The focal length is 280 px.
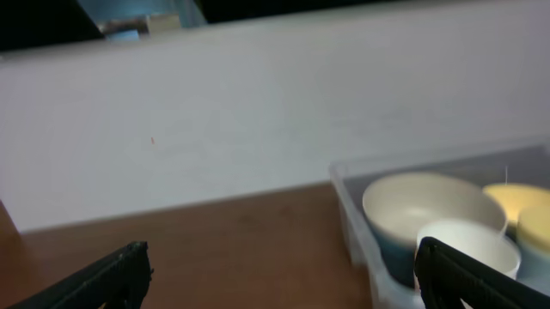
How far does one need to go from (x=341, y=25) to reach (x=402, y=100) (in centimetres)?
21.8

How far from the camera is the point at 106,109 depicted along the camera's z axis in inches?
22.84

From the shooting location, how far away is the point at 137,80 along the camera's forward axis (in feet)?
1.864

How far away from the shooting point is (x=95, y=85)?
1.851ft

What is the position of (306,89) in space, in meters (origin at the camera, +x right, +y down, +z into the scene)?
(0.063, -0.142, 0.603)

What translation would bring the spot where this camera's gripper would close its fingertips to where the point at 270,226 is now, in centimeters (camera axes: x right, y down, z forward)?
(-1.3, 10.4, 44.6)

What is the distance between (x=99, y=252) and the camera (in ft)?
1.746

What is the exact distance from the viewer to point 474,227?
266 millimetres

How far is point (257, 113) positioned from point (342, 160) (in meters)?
0.229

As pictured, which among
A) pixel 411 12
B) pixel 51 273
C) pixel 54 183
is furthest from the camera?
pixel 54 183

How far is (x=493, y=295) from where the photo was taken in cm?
6.2

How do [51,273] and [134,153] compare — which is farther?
[134,153]

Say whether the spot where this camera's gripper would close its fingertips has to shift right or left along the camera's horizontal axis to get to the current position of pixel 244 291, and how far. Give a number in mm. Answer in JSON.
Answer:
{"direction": "left", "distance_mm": 46}

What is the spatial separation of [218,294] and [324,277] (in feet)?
0.507

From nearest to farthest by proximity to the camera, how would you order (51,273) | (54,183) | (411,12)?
(51,273) → (411,12) → (54,183)

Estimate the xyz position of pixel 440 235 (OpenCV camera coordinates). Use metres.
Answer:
(0.159, 0.078, 0.269)

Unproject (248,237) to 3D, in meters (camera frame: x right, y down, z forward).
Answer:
(-0.053, 0.153, 0.518)

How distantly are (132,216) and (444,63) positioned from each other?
787mm

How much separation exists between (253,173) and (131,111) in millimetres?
294

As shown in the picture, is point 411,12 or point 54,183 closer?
point 411,12

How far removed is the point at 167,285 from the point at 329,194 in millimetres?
365

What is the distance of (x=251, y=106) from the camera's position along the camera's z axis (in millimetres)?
604

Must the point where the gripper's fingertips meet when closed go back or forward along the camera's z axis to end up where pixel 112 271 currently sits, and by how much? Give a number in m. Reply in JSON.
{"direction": "back", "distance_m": 0.020}

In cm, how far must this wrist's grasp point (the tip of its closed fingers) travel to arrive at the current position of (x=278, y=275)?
35.7

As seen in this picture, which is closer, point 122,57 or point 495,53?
point 122,57

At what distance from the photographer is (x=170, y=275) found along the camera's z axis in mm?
448

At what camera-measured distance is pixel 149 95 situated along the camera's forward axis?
579 mm
